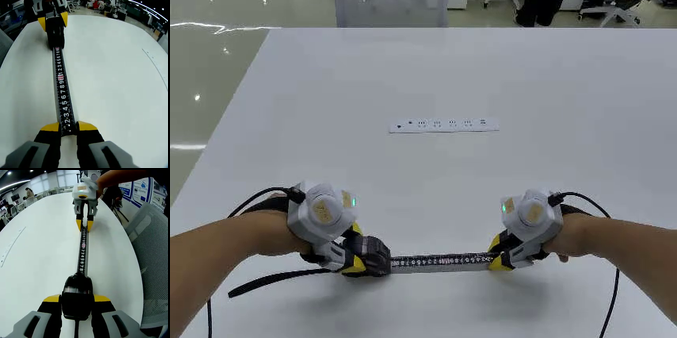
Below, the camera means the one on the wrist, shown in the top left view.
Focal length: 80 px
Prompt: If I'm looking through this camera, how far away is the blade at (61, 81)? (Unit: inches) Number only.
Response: 5.9

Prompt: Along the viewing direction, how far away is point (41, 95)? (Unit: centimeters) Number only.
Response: 14.2

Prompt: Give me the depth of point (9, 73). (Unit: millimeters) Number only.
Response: 155

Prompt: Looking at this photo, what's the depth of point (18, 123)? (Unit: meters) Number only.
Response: 0.106

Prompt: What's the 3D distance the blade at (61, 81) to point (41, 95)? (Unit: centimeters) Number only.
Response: 4.8

